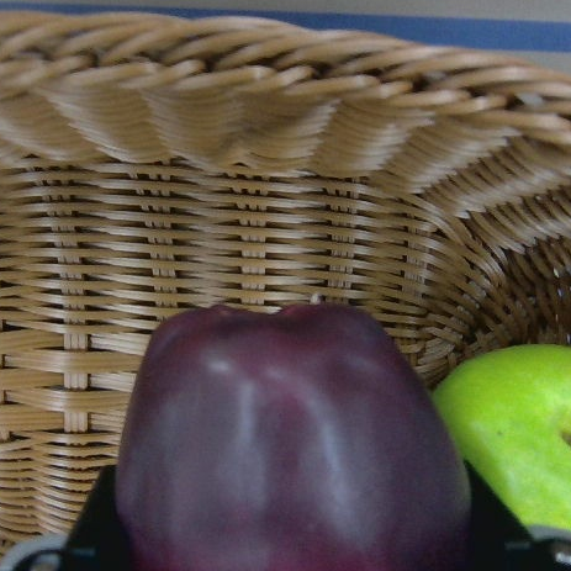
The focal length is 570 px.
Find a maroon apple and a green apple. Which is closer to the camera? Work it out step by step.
Maroon apple: pixel (289, 447), depth ~ 12.2 cm
Green apple: pixel (538, 416), depth ~ 16.6 cm
Comparison: 12.2 < 16.6
Closer: maroon apple
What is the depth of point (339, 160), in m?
0.188
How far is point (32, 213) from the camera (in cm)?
20.7
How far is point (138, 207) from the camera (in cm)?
20.7
